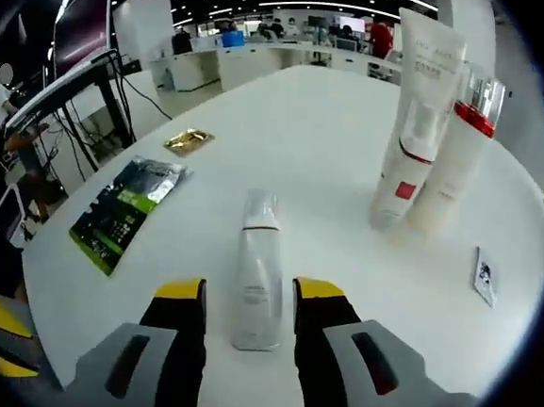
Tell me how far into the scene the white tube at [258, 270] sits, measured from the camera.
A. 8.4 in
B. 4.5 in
B

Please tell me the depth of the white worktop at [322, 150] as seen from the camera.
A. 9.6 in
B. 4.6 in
A

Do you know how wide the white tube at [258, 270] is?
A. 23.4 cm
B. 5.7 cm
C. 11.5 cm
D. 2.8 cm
D

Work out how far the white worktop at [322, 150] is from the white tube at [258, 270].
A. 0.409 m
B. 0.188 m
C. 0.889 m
B

